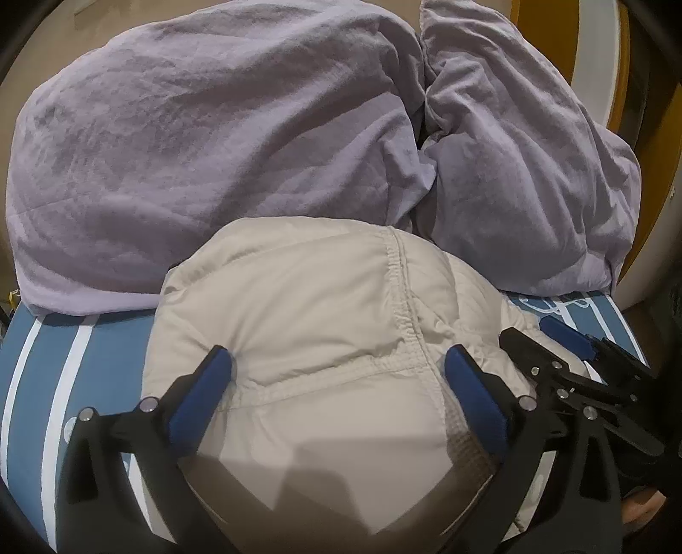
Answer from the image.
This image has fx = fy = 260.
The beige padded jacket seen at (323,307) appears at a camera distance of 0.122 m.
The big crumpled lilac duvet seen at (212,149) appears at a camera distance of 0.171 m.
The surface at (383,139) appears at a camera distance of 0.226 m.
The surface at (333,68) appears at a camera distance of 0.167 m.
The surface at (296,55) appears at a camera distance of 0.149 m.
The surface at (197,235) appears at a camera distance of 0.193 m.
